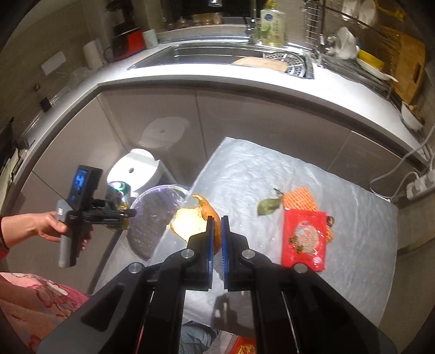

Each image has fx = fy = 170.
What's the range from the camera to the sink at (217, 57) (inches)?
28.3
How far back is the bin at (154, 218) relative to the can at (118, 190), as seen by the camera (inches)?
11.3
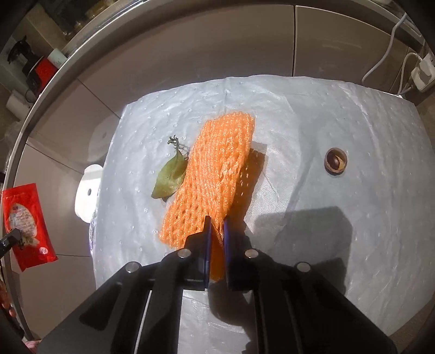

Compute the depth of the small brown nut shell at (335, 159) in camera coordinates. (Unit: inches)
5.2
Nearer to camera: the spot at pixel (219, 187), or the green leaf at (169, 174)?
spot at pixel (219, 187)
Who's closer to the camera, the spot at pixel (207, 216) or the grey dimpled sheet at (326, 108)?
spot at pixel (207, 216)
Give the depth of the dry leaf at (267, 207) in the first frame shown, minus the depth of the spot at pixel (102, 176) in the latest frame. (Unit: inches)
4.0
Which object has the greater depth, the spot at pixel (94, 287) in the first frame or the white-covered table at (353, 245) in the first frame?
spot at pixel (94, 287) in the first frame
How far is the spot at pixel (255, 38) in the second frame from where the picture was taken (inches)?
7.7
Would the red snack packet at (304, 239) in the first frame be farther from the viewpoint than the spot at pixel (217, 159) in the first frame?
Nope
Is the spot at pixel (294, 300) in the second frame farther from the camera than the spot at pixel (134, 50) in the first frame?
Nope
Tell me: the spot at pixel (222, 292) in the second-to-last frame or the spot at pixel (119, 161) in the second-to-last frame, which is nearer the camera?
spot at pixel (222, 292) in the second-to-last frame
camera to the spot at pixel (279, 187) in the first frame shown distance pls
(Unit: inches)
13.9
